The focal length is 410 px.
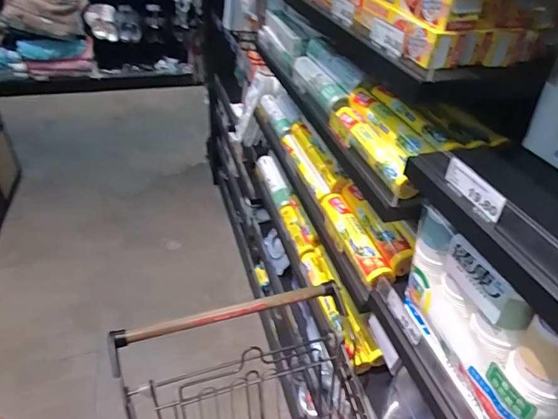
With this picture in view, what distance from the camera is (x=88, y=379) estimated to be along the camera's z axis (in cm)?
159.5

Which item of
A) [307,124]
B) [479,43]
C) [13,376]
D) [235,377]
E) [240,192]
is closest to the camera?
[479,43]

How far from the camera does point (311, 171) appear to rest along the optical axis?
39.46 inches

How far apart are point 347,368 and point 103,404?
44.38 inches

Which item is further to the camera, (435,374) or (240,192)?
(240,192)

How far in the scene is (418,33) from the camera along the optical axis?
22.22 inches

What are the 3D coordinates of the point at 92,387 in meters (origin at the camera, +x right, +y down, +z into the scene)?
(-0.715, 0.681, 1.584)

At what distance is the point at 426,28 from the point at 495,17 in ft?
0.30

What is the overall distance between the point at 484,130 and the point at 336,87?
32.7cm

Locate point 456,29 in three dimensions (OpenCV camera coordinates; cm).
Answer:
(22.8, -23.1, 53.2)

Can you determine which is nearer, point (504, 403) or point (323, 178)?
point (504, 403)

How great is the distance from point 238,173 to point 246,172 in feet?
0.61

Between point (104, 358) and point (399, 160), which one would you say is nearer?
point (399, 160)

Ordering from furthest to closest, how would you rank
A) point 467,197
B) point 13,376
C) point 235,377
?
point 13,376 → point 235,377 → point 467,197

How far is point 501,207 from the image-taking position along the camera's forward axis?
44.4 cm

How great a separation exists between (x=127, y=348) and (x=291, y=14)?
1405mm

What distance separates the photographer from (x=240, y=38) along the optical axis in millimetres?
1861

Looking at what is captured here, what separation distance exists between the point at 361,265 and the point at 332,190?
217mm

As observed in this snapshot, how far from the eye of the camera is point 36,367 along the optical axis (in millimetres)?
1580

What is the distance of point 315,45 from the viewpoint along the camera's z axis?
99.8cm

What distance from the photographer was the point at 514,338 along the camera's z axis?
496 millimetres

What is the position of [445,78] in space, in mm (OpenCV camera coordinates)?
(213, -168, 532)

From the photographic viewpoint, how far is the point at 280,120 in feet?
4.13
